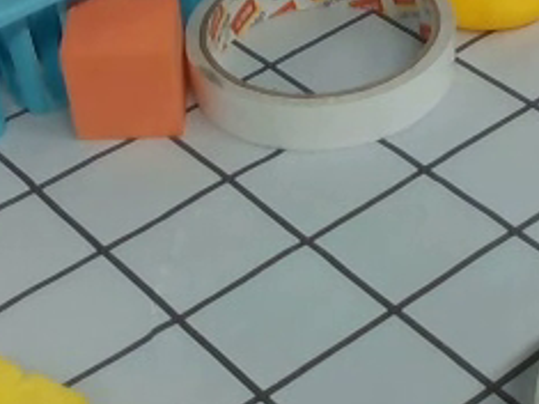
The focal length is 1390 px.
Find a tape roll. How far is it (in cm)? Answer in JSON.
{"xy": [267, 118], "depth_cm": 44.7}
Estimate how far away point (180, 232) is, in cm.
42.5
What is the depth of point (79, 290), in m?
0.410
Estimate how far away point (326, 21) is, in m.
0.503
